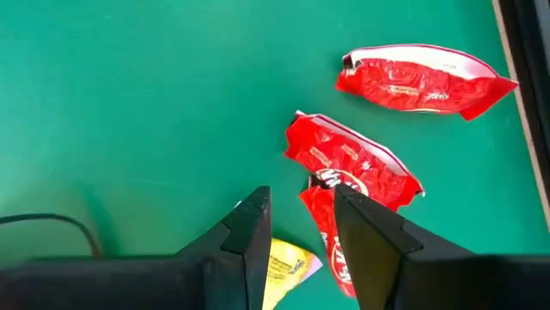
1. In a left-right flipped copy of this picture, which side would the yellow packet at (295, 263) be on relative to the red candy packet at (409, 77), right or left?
right
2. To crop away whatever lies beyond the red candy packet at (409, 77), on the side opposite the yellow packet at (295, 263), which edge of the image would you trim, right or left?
right
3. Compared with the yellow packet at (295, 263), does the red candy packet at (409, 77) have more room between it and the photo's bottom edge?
yes
